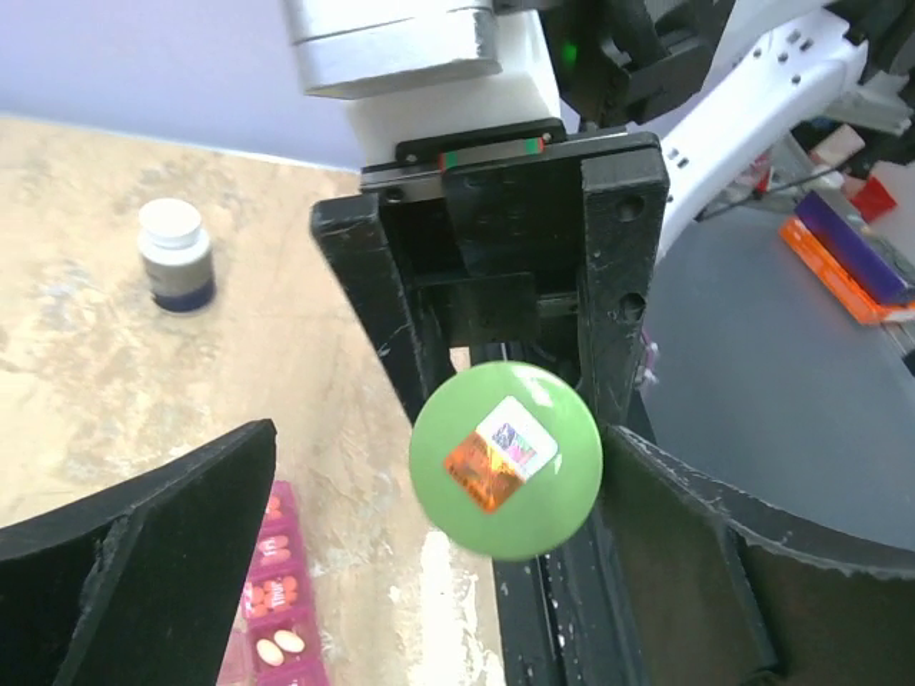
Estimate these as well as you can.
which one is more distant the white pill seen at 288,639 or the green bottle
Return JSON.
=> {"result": "white pill"}
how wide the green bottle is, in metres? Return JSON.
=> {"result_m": 0.050}
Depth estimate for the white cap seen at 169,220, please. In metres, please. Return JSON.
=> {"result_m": 0.411}
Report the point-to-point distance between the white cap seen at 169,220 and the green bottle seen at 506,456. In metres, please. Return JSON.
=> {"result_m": 0.376}
